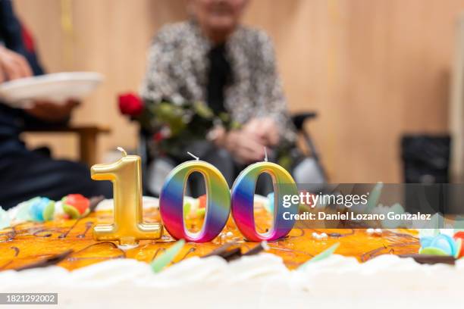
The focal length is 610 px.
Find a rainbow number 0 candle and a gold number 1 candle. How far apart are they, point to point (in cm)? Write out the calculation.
Rainbow number 0 candle: at (212, 204), depth ≈ 43.9 cm
Gold number 1 candle: at (125, 202), depth ≈ 44.2 cm
Gap in the image plane ≈ 6.4 cm
Depth gap = 44.2 − 43.9 = 0.3 cm
Total distance = √(gap in the image plane² + depth gap²) = √(6.4² + 0.3²) = 6.4 cm
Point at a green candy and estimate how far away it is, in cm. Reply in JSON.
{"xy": [321, 255], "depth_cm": 42.1}
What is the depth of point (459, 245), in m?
0.428
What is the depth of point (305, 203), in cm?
45.5
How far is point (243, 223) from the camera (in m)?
0.442
